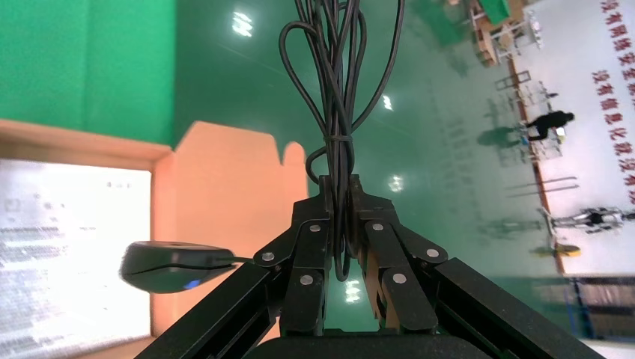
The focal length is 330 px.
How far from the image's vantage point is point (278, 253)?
4.13 inches
